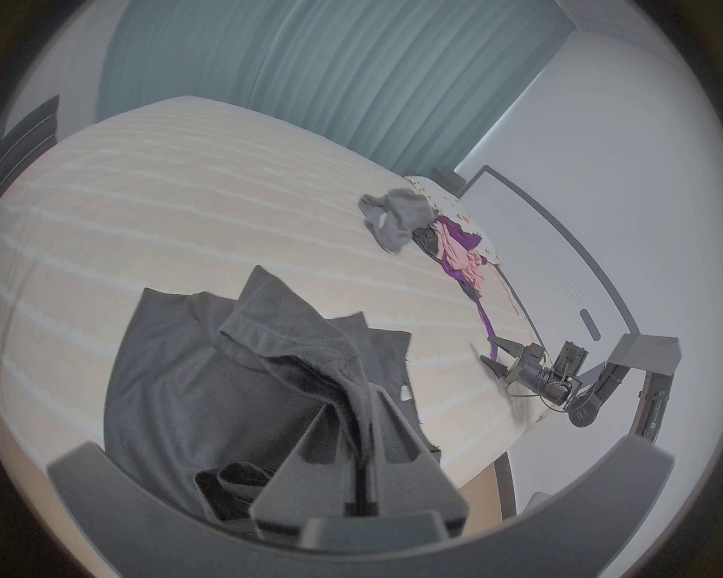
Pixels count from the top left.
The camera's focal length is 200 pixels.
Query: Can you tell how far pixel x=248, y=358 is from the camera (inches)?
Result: about 6 inches
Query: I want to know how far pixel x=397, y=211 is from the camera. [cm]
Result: about 45 centimeters
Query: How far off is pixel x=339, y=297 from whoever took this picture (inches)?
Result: about 12 inches
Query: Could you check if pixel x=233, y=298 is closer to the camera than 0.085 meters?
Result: no
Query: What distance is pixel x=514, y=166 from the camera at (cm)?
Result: about 95 centimeters
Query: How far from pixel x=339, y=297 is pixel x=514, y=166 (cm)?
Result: about 150 centimeters
